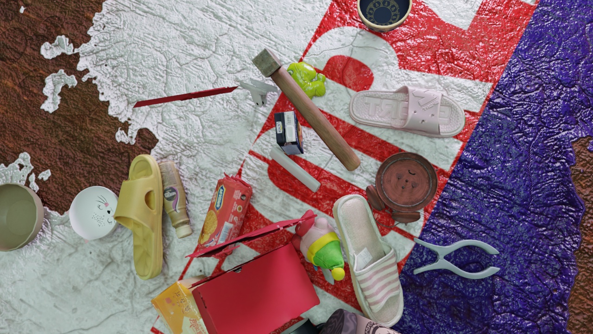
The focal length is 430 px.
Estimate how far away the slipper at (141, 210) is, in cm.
88.4
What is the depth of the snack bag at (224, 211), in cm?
88.8
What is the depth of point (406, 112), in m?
0.84
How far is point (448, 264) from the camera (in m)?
0.83
